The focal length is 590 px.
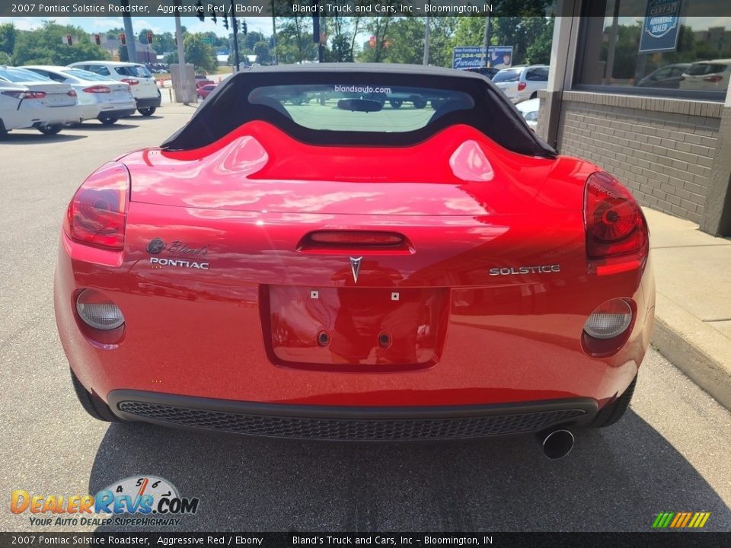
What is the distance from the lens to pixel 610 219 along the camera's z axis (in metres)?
1.90

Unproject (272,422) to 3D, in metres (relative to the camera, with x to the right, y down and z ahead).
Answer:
(-0.30, 0.48, 1.90)

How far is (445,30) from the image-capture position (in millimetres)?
76500

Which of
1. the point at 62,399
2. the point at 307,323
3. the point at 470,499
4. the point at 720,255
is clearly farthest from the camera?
the point at 720,255

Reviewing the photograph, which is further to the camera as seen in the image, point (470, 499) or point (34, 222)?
point (34, 222)

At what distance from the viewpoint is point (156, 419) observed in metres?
1.96

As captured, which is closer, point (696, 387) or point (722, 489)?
point (722, 489)

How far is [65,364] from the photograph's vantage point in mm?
3158

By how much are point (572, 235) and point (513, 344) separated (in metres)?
0.38

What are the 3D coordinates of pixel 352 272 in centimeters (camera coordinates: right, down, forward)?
(-4, -1, 169)

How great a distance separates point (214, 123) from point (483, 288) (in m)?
1.63

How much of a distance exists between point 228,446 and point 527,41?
2633 inches

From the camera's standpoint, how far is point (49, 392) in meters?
2.88

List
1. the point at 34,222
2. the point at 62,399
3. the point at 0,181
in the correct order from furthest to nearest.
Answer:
the point at 0,181 > the point at 34,222 > the point at 62,399

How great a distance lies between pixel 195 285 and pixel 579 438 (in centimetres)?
180

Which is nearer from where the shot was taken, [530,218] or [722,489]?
[530,218]

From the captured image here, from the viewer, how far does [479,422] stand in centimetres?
190

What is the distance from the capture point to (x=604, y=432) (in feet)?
8.65

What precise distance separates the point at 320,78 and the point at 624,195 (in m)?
1.54

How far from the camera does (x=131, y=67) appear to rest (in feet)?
72.9

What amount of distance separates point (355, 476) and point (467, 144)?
54.0 inches

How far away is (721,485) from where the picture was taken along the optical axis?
229cm

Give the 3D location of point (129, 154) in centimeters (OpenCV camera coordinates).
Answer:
(-95, -48, 239)
